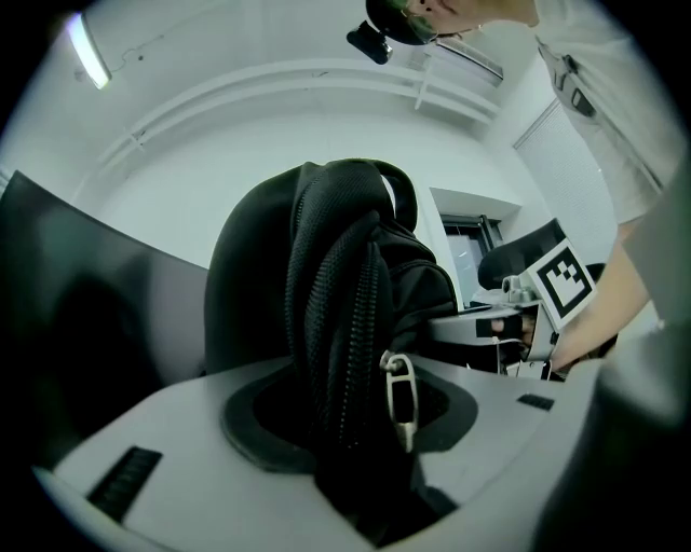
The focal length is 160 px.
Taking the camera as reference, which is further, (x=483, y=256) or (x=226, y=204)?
(x=483, y=256)

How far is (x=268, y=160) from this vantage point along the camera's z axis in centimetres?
92.5

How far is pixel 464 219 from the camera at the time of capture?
1.19m

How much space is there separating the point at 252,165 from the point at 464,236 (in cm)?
177.3

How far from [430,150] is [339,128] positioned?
0.77 m

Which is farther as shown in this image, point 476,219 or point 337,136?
point 476,219

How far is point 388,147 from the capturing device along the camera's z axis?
3.412 feet

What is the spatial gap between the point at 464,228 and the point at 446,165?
1.807ft

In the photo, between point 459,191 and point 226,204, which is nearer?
point 226,204

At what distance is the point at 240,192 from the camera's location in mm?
848

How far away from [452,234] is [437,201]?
37.0cm

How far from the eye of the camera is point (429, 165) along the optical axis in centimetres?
103.0

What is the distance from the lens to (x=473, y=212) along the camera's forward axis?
3.769ft

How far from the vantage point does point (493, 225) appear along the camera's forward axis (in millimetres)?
1364

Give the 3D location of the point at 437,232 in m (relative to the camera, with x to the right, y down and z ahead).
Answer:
(0.507, -0.234, 0.835)

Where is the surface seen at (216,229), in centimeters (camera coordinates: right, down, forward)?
(-75.7, -26.0, 77.9)

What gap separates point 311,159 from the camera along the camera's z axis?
94.5cm

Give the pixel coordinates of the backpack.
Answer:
(324, 268)
